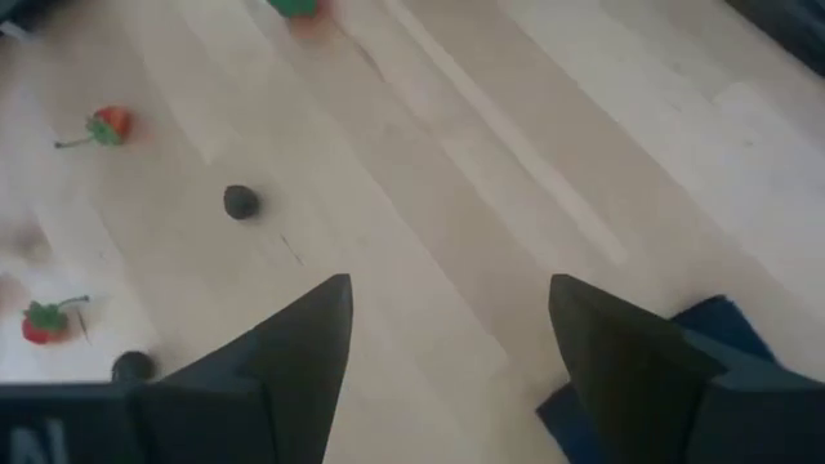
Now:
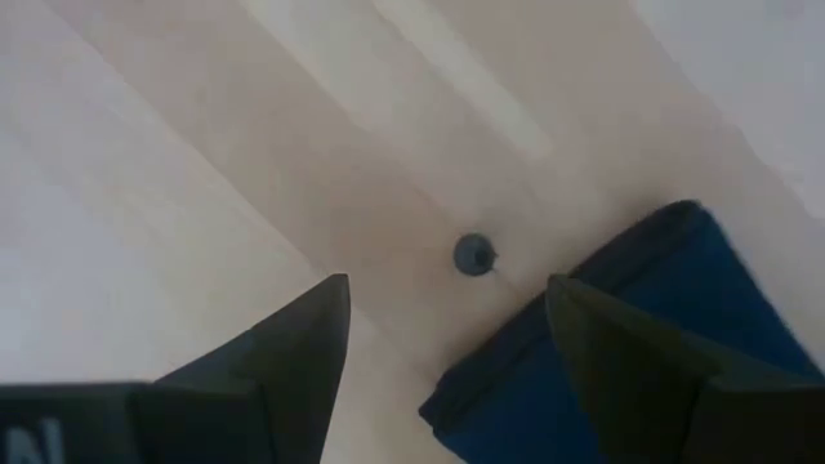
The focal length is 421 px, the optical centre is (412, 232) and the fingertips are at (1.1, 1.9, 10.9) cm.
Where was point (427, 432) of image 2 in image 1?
[538, 425]
